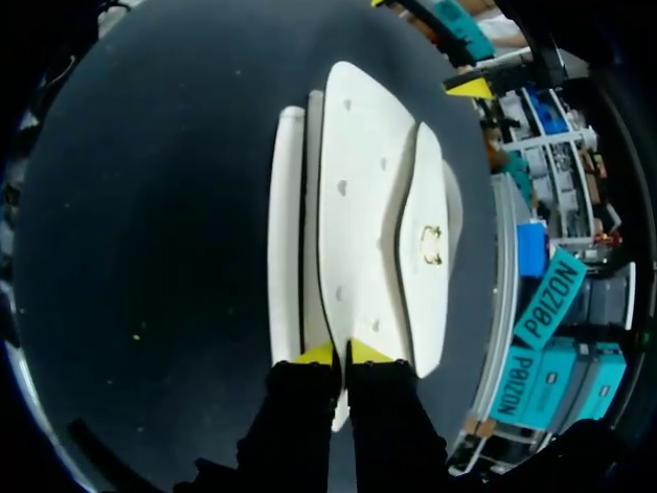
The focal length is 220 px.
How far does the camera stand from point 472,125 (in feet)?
1.21

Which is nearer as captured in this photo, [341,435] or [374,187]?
[374,187]

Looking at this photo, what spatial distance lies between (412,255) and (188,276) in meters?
0.13

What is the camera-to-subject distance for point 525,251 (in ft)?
1.80

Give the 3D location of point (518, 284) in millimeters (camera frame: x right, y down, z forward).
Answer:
(679, 128, 573)

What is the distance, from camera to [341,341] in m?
0.10

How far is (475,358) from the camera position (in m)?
0.32

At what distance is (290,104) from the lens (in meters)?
0.14

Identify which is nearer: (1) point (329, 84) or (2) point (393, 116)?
(1) point (329, 84)

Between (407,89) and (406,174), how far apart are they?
8.06 inches

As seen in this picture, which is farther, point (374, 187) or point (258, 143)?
point (258, 143)

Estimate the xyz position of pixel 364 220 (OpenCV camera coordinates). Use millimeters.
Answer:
(18, -13, 109)

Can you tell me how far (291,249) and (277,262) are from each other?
12 mm

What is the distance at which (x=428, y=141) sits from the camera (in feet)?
0.48

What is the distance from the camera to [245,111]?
0.417 feet

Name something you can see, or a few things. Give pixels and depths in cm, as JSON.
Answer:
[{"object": "white rectangular leather handbag", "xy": [362, 205], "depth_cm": 10.8}, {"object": "black tabletop", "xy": [154, 259], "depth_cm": 9.7}]

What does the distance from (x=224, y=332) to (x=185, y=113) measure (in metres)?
0.14

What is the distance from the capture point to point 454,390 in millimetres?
272
